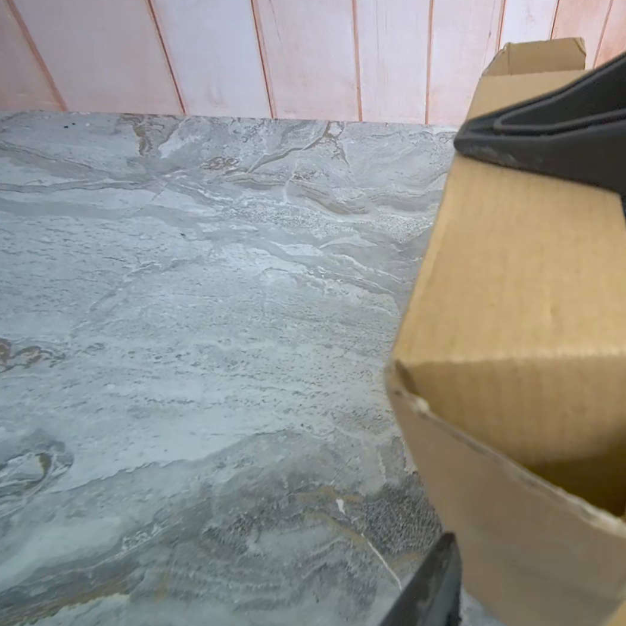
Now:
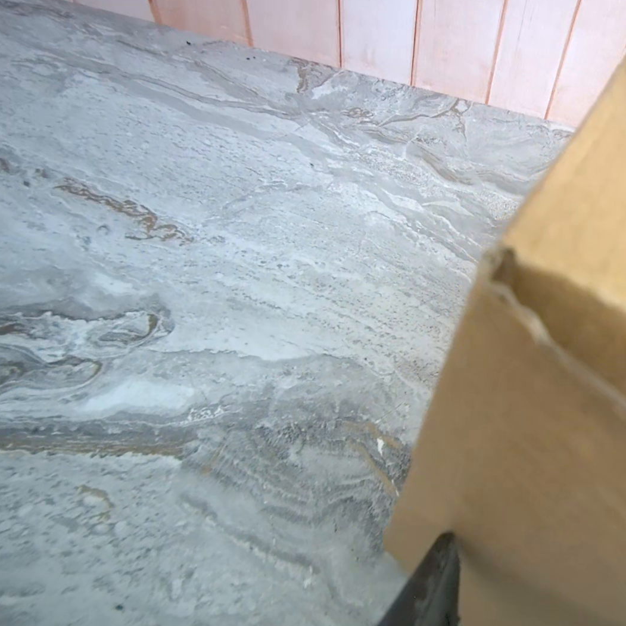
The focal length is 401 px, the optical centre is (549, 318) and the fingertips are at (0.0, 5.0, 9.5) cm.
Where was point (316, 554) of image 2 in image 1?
out of view
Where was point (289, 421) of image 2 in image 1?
[237, 513]
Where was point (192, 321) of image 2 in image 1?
[93, 446]
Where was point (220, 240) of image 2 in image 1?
[99, 347]
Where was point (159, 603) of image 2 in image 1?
out of view
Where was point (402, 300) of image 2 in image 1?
[325, 353]
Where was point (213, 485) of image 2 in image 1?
[173, 605]
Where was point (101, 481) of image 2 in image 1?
out of view
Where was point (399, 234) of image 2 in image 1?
[303, 285]
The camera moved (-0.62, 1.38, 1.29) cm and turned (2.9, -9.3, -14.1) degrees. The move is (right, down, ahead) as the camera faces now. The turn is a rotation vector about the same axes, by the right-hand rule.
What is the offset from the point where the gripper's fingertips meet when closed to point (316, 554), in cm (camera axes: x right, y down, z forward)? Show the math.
Match in image 1: out of view, so can't triangulate
Estimated depth ~ 15.5 cm
Right of the camera ~ -9.0 cm
Down from the camera ~ 8.5 cm
Offset = (right, down, depth) - fingertips = (-9.0, 8.5, 15.5) - (0.0, 5.0, 9.5) = (-9.0, 3.5, 6.0) cm
Would the fingertips close on that exact spot? no
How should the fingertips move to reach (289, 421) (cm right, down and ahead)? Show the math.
Match in image 1: (237, 513)
Lens distortion: small, but non-square pixels can throw off triangulation
Estimated depth ~ 18.0 cm
Right of the camera ~ -11.7 cm
Down from the camera ~ 4.3 cm
Offset = (right, down, depth) - fingertips = (-11.7, 4.3, 18.0) - (0.0, 5.0, 9.5) = (-11.7, -0.7, 8.5) cm
Would the fingertips close on that exact spot? no
